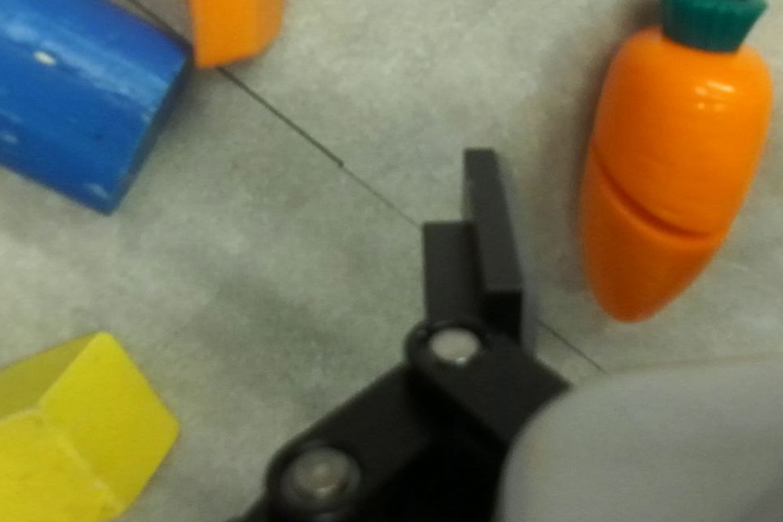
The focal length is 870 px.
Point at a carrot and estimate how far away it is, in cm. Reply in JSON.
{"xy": [680, 124], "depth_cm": 16.8}
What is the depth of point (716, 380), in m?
0.080
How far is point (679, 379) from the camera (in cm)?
8.1
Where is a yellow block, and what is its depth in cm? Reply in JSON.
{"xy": [50, 448], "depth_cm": 21.8}
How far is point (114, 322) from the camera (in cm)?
23.5
